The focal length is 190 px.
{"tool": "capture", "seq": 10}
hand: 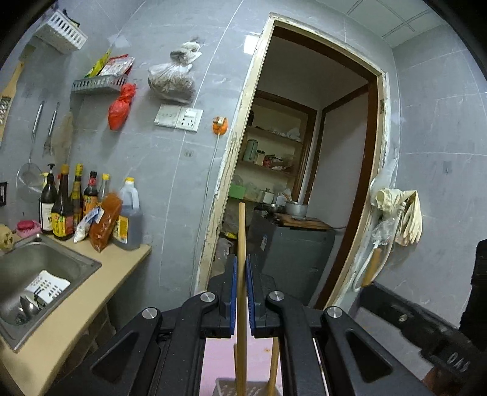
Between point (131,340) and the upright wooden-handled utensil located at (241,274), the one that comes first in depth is point (131,340).
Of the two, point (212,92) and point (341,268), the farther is point (341,268).
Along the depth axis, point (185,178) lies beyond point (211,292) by 0.567 meters.
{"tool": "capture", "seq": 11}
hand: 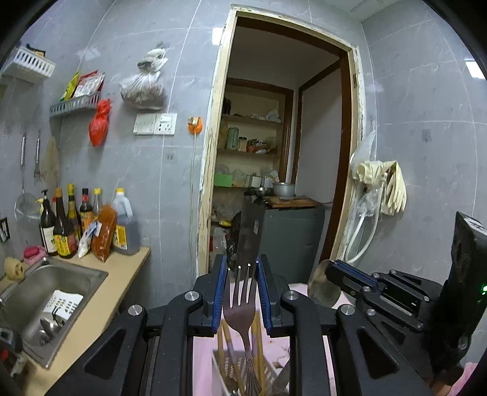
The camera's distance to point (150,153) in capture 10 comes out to 0.613 meters.
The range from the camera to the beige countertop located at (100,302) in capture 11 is 0.356 meters.
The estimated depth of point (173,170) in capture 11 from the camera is 0.669 meters.
